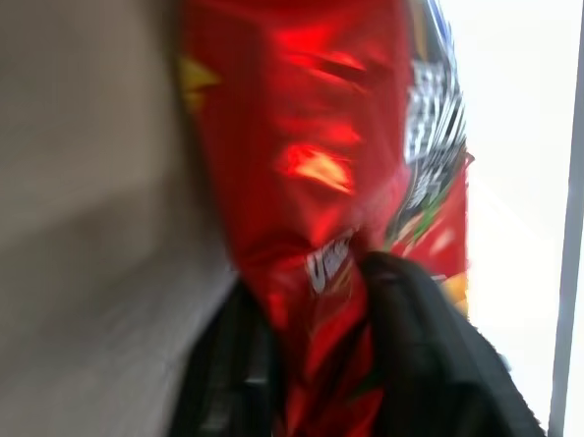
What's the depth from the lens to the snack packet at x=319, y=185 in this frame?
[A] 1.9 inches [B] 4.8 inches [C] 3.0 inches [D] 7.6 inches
[C]
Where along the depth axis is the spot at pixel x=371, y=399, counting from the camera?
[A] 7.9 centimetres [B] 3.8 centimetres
[A]
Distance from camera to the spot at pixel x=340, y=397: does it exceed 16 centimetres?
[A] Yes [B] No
[B]
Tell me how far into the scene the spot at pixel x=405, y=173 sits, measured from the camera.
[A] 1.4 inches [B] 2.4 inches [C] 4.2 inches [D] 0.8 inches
[C]
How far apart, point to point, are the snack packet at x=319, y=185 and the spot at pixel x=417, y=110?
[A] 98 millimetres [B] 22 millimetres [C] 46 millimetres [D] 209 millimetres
[C]
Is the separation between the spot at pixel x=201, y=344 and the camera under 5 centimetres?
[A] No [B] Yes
[A]
